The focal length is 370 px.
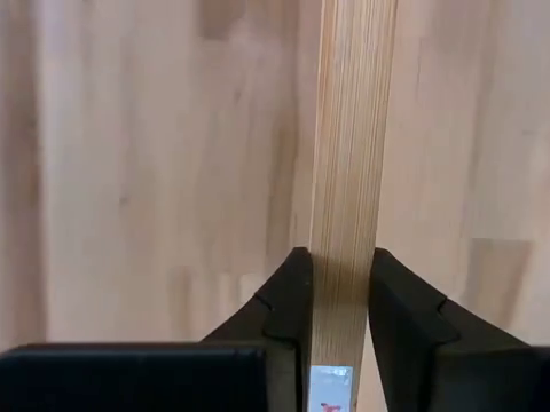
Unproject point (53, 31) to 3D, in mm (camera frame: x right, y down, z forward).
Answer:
(-77, -61, 136)

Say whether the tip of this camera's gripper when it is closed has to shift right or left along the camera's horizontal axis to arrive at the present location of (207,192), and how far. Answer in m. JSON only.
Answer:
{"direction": "left", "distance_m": 0.045}

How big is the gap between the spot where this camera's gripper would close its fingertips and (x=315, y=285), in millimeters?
15

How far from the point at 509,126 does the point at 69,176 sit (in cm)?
17.5

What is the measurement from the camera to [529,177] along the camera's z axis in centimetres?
14.9

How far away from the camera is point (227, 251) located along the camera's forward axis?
150mm

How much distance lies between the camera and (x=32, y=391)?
0.037m

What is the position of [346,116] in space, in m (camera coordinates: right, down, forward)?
(0.018, -0.022, 0.090)

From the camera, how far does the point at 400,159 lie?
0.147 meters

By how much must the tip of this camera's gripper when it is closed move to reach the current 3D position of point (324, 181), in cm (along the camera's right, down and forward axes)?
(-0.6, -2.6, -1.5)

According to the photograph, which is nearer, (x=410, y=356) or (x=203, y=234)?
(x=410, y=356)

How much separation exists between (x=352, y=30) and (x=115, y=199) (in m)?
0.106

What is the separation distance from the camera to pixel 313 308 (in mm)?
96

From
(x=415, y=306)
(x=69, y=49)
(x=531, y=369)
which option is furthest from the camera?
(x=69, y=49)

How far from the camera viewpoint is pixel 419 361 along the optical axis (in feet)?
0.217

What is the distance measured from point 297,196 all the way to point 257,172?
0.060ft

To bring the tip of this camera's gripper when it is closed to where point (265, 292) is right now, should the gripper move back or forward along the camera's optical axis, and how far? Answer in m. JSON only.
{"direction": "back", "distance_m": 0.031}

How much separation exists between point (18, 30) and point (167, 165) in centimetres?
6.7

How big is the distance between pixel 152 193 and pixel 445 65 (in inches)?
4.90

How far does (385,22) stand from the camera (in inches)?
3.37

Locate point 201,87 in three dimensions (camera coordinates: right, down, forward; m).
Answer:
(-0.027, -0.044, 0.140)

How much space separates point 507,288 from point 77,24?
0.202m

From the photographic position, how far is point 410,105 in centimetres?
14.3

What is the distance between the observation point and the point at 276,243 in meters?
0.150

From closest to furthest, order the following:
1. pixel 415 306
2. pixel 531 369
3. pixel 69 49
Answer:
pixel 531 369 → pixel 415 306 → pixel 69 49

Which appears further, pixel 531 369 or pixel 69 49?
pixel 69 49
